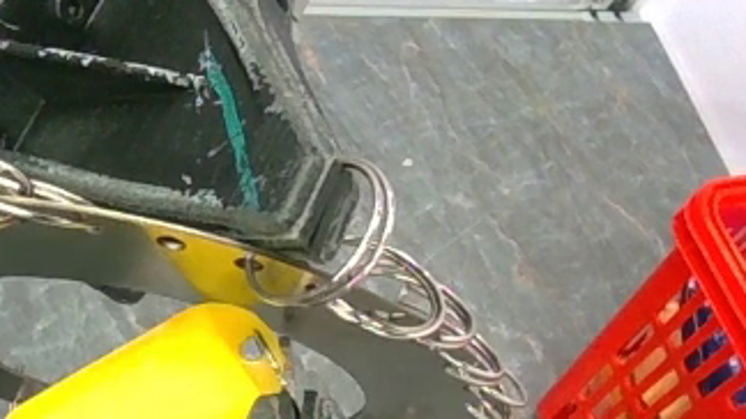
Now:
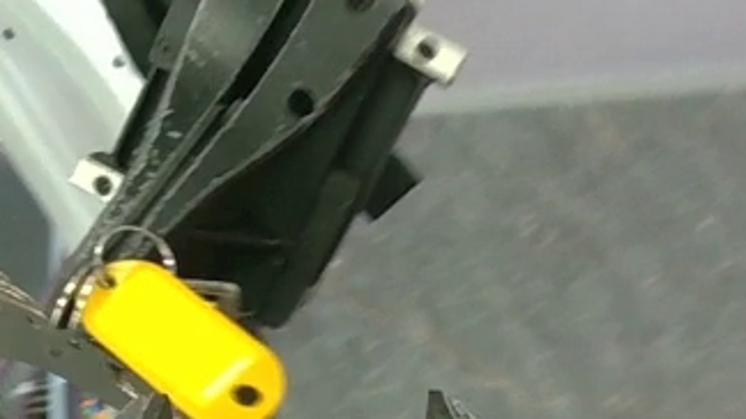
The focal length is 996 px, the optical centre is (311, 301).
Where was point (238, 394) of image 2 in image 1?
moved
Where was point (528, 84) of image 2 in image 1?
out of view
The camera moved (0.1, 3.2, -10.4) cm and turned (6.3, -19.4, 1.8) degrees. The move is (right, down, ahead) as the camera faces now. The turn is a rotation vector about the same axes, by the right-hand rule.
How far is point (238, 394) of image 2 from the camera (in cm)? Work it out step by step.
Match in image 1: it moved, so can't triangulate
Depth by eye ≈ 19.8 cm
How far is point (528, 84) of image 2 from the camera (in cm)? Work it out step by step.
Match in image 1: out of view, so can't triangulate
Depth by eye ≈ 90.9 cm
